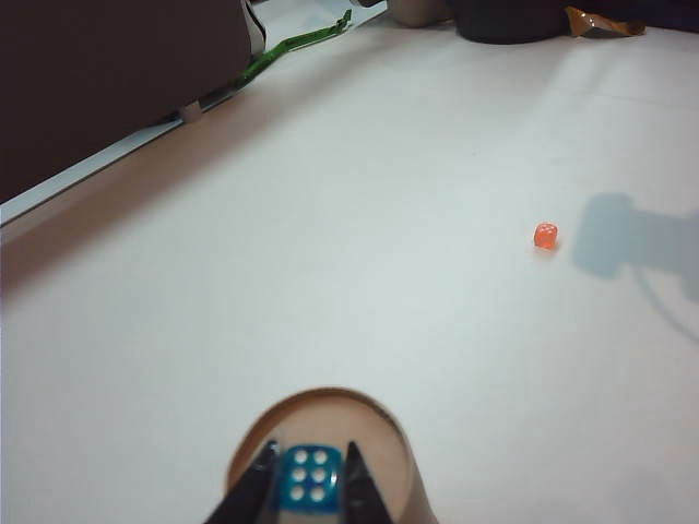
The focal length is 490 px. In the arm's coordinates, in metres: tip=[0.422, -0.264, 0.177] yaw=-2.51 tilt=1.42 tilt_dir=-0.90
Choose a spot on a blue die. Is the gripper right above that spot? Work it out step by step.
Blue die: pixel (311, 466)
Spot straight below the gripper: (313, 468)
Gap right in the picture ≈ -0.001 m
Gap up in the picture ≈ 0.001 m
Picture right, in the arm's axes = (cos(yaw), sin(yaw)) = (cos(-2.51), sin(-2.51)) = (-0.807, -0.590)
Picture up, in the arm's axes = (-sin(yaw), cos(yaw)) = (0.590, -0.807)
Move = gap right * picture right + gap up * picture up = -0.001 * (-0.807, -0.590) + 0.001 * (0.590, -0.807) = (0.001, 0.000) m
Target = tip + move = (0.422, -0.264) + (0.001, 0.000) = (0.423, -0.264) m
Distance to move = sqrt(0.001^2 + 0.000^2) = 0.001 m
Lined up (within 0.02 m)? 0.001 < 0.02, so yes
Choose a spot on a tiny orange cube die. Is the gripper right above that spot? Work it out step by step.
Tiny orange cube die: pixel (547, 231)
Spot straight below the gripper: (313, 468)
Gap right in the picture ≈ 0.104 m
Gap up in the picture ≈ 0.214 m
Picture right, in the arm's axes = (cos(yaw), sin(yaw)) = (cos(-2.51), sin(-2.51)) = (-0.807, -0.590)
Picture up, in the arm's axes = (-sin(yaw), cos(yaw)) = (0.590, -0.807)
Move = gap right * picture right + gap up * picture up = 0.104 * (-0.807, -0.590) + 0.214 * (0.590, -0.807) = (0.042, -0.234) m
Target = tip + move = (0.422, -0.264) + (0.042, -0.234) = (0.464, -0.498) m
Distance to move = sqrt(0.042^2 + (-0.234)^2) = 0.238 m
Lined up (within 0.02 m)? 0.238 >= 0.02, so no
